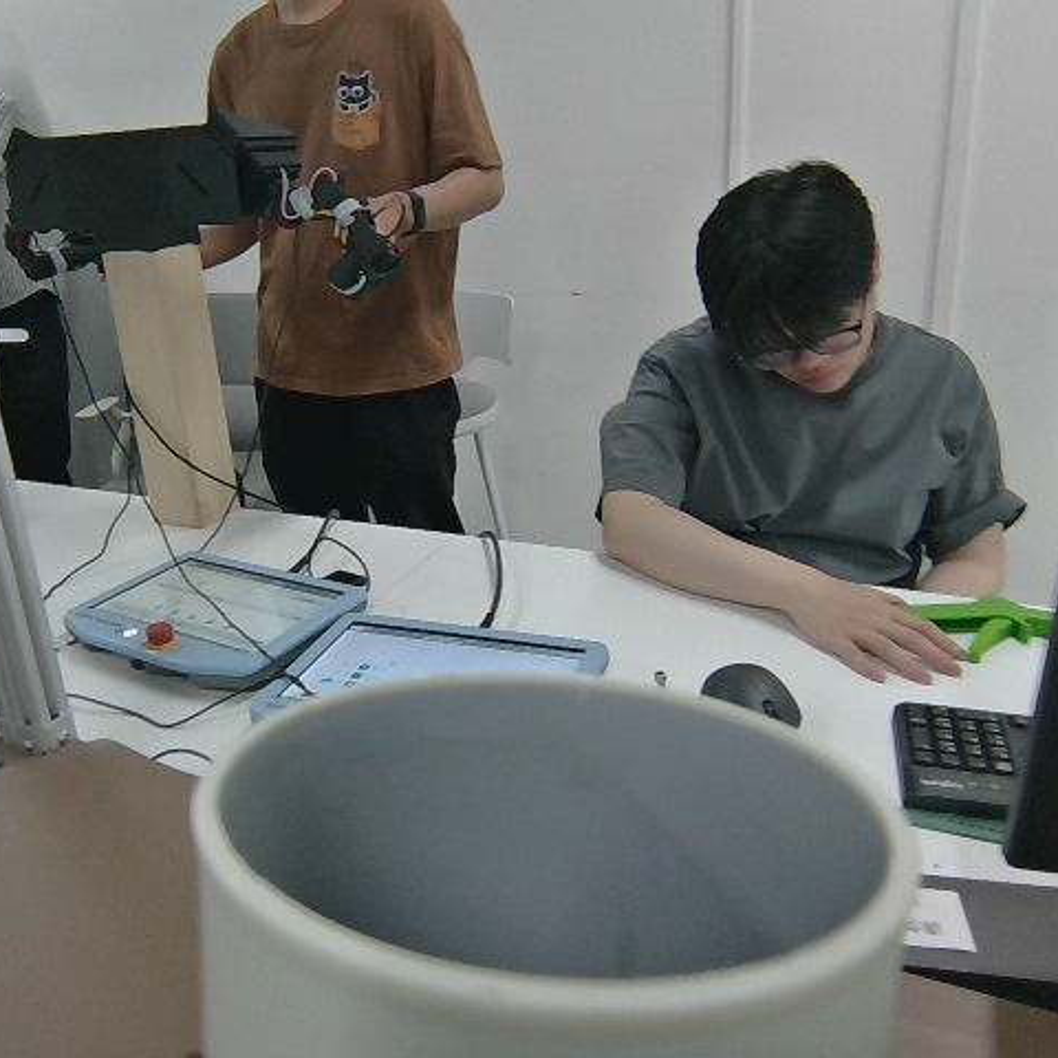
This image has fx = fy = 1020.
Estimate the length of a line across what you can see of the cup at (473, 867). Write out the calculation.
True size: about 7.6 cm
Endpoints: (201, 867), (915, 867)
Size in the image = 915 - 201 = 714 px
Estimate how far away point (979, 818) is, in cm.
77.2
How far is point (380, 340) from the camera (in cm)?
170.5
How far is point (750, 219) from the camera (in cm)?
112.3
